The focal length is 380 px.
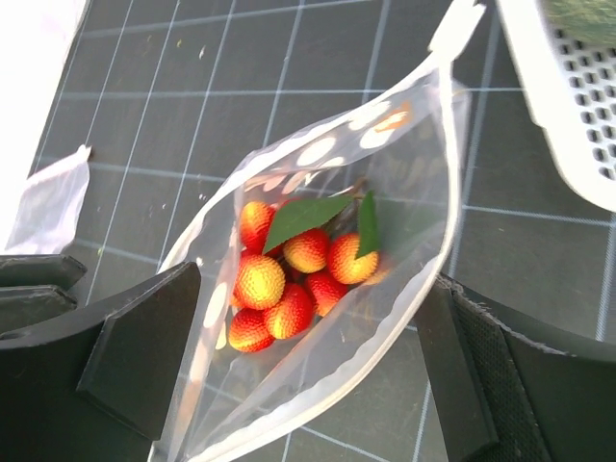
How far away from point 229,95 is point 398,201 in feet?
0.82

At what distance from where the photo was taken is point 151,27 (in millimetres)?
537

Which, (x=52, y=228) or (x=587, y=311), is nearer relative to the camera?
(x=587, y=311)

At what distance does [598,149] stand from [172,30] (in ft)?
1.70

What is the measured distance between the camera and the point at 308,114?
39.7cm

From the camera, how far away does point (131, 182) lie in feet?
1.60

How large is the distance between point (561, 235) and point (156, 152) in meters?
0.45

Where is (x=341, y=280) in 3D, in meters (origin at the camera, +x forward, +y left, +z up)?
(0.303, -0.025, -0.040)

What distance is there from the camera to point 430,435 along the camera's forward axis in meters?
0.29

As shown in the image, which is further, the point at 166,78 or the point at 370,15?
the point at 166,78

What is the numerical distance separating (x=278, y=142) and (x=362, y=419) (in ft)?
0.91

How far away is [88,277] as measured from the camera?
0.48 metres

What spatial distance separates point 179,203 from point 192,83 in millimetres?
160

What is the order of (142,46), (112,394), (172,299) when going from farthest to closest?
(142,46) > (172,299) > (112,394)

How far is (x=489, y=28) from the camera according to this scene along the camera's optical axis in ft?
1.10

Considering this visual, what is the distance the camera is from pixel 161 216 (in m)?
0.45

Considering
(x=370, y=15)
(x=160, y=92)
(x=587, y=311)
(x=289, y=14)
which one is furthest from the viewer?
(x=160, y=92)

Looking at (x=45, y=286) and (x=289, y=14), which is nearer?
(x=45, y=286)

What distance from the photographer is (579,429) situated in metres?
0.06

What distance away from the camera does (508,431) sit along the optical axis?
0.266 feet

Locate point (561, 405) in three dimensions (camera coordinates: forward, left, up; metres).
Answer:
(0.064, -0.043, -0.030)

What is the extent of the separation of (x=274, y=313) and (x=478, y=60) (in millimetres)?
285

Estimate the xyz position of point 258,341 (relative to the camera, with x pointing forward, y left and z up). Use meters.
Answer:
(0.306, 0.041, -0.090)
